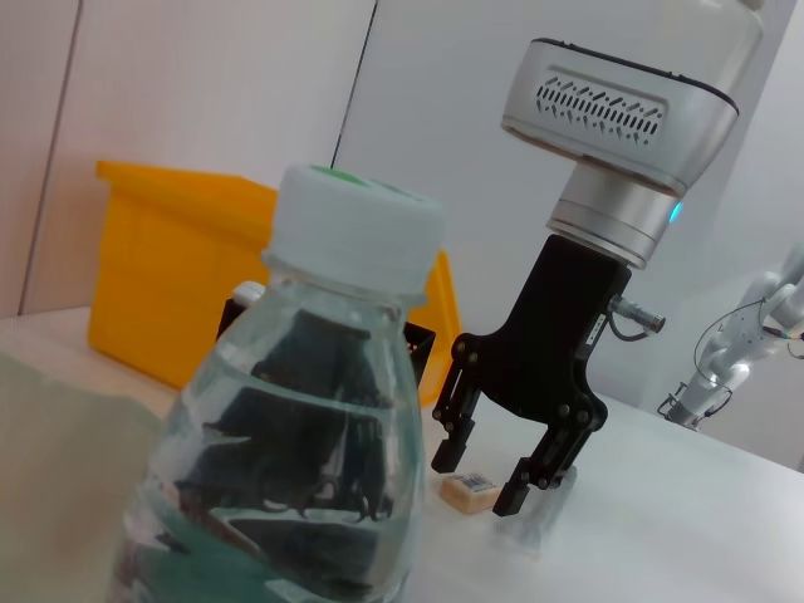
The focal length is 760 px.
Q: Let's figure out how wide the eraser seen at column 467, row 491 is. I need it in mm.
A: 33 millimeters or so.
